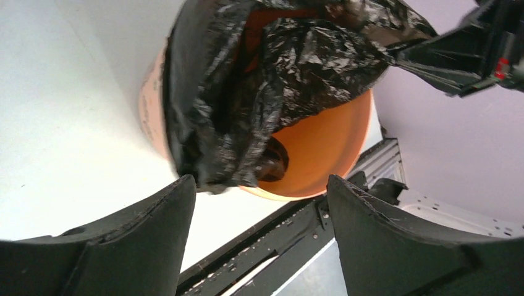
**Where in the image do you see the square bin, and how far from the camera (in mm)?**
Square bin not visible.

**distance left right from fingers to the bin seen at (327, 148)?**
Right 84mm.

